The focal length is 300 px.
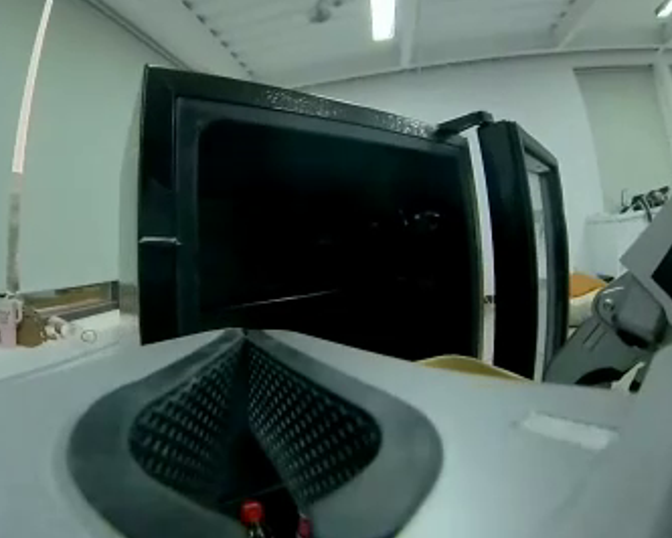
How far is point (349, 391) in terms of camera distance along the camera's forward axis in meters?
0.082

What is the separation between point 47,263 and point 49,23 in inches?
57.80

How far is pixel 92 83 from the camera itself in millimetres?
1274

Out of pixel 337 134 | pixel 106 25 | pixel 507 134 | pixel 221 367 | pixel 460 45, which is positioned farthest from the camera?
pixel 460 45

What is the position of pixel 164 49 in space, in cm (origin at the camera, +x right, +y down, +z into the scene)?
(-143.1, -192.7, 193.3)

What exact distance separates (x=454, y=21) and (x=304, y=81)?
6.016ft

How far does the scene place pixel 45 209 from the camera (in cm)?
113.3

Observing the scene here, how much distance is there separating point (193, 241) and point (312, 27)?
10.386 feet

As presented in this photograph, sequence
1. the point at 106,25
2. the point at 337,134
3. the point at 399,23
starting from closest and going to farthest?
1. the point at 337,134
2. the point at 106,25
3. the point at 399,23

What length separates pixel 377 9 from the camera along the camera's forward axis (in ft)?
5.931

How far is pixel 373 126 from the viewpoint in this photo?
10.02 inches

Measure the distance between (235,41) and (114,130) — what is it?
69.76 inches

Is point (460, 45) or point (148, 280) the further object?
point (460, 45)

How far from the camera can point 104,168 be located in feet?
4.978

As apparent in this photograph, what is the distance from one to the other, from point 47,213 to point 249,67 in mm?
2951

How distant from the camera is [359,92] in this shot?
325.3 cm

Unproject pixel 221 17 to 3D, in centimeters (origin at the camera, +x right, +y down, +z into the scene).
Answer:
(-90.5, -225.7, 200.4)

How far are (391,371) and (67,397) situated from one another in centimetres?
8.6

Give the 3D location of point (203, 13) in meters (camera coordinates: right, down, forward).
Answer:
(-1.048, -2.249, 1.896)

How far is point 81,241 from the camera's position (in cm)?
142.0

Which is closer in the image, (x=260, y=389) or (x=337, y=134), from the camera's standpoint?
(x=260, y=389)

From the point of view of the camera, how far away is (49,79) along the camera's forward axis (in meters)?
0.967

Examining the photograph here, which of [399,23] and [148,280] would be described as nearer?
[148,280]
